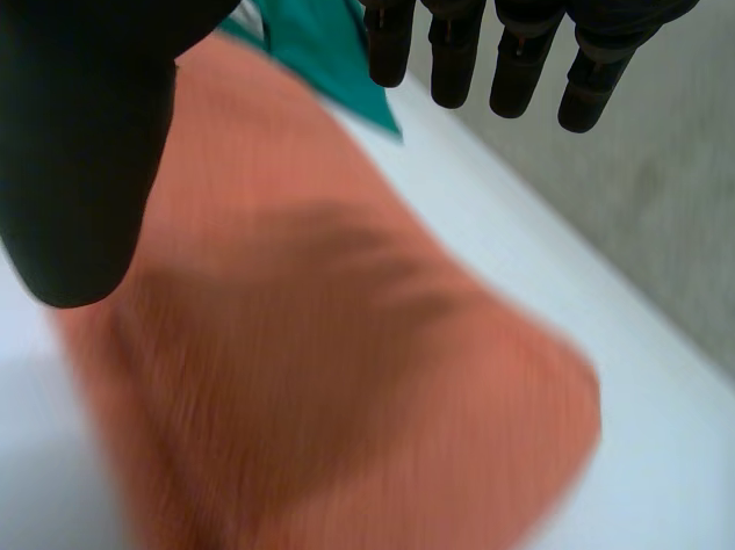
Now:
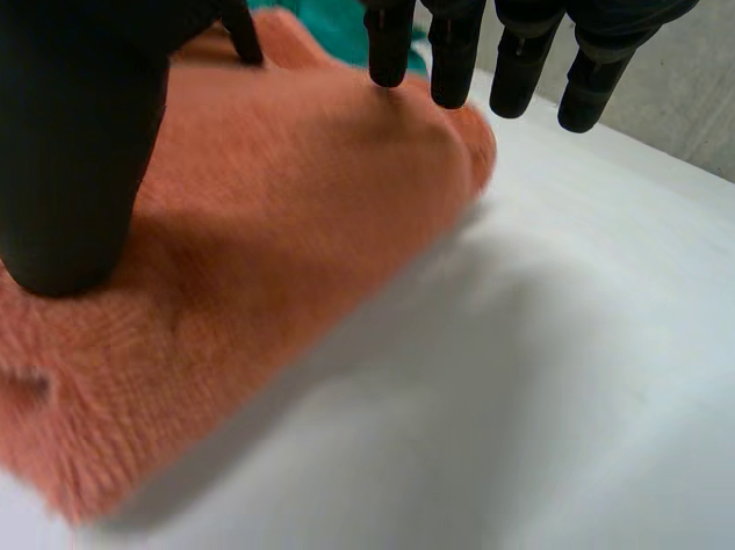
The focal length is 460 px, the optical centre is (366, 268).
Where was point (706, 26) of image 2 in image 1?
[611, 126]
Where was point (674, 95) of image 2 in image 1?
[576, 173]
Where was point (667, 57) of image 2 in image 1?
[579, 140]
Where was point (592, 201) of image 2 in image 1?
[494, 253]
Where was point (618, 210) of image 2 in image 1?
[511, 265]
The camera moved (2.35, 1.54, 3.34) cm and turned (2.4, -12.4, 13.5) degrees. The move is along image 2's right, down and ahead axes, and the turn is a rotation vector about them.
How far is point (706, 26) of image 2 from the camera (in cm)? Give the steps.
Same point in image 1: (611, 126)
Lens distortion: small
Without the rotation = (611, 126) rotated by (-2.4, 12.4, -13.5) degrees = (705, 55)
Disparity in y = 55 - 26 = 29 px
Pixels from centre = 55 - 268 = -213 px
Depth = (focal length × move down - pixels from centre × move ahead) / disparity = (460 × 1.54 - (-213) × 3.34) / 29 = (708.4 - (-711.42)) / 29 = 1419.82 / 29 = 49.0 cm
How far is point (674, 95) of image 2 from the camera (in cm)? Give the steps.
Same point in image 1: (576, 173)
Lens distortion: small
Without the rotation = (576, 173) rotated by (-2.4, 12.4, -13.5) degrees = (677, 118)
Disparity in y = 118 - 95 = 23 px
Pixels from centre = 118 - 268 = -150 px
Depth = (focal length × move down - pixels from centre × move ahead) / disparity = (460 × 1.54 - (-150) × 3.34) / 23 = (708.4 - (-501)) / 23 = 1209.4 / 23 = 52.6 cm
